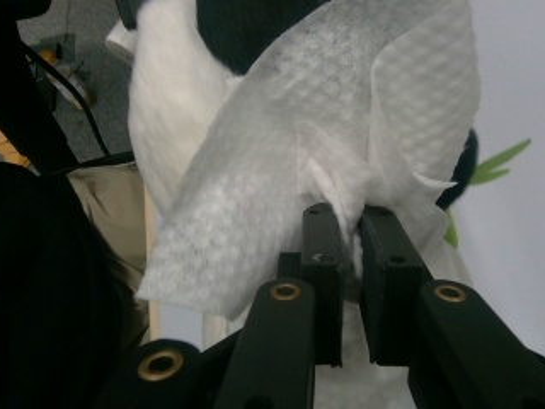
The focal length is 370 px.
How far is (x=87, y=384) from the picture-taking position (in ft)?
1.062

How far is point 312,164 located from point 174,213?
4.1 centimetres

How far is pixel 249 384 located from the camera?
0.162 ft

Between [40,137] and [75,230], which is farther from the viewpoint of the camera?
[40,137]

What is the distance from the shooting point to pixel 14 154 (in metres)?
1.142

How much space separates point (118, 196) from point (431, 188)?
0.358 meters

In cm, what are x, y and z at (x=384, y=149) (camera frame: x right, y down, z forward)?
(2.9, -1.4, 9.4)

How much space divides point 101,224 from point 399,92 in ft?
1.186

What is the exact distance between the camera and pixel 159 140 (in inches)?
5.00

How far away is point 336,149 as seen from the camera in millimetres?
102

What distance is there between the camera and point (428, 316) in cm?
6.2

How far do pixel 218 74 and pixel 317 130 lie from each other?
4.2 cm

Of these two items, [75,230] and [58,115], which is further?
[58,115]

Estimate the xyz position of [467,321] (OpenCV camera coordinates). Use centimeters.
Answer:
(3.2, 1.9, 5.8)

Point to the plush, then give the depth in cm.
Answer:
(169,94), 12.2 cm

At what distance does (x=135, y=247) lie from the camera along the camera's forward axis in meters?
0.386

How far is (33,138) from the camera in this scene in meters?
0.546

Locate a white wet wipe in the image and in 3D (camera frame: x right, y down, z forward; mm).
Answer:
[322,145], at (14, -17, 104)

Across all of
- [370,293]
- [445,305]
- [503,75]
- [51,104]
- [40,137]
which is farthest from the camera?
[51,104]
